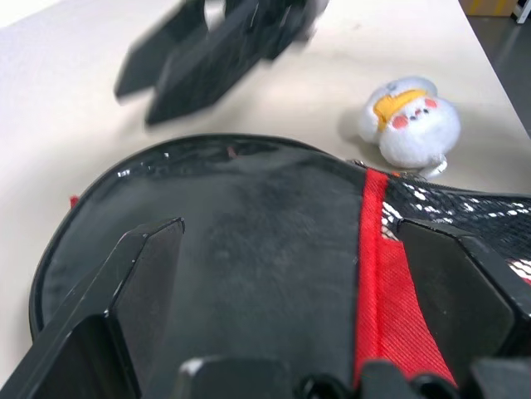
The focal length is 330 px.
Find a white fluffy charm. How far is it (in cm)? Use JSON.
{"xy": [413, 125], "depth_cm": 20.2}
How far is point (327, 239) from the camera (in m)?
0.177
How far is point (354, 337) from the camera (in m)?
0.141
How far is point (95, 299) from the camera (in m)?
0.060
